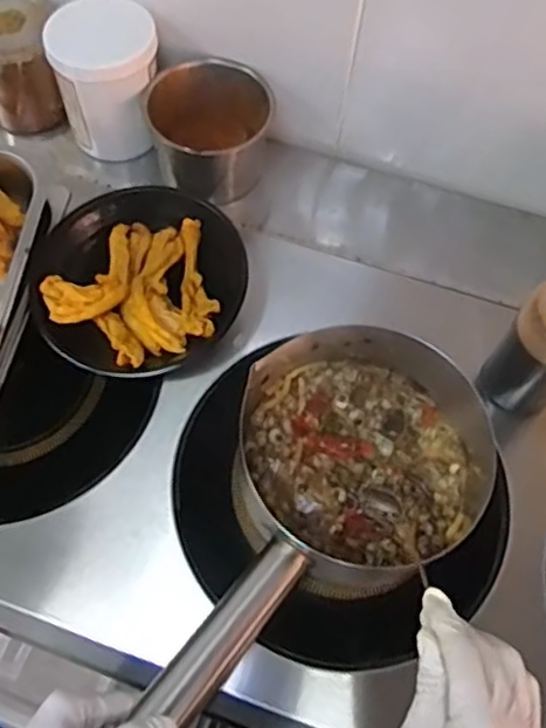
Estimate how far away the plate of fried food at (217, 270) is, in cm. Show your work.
Opposite edges: (29, 281), (248, 281)
True span ≈ 20.1 cm
Span in pixels = 248 − 29 = 219 px
Focal length ≈ 730 px
Depth = focal length × true span ÷ span in pixels = 730 × 20.1 ÷ 219 = 67.0 cm
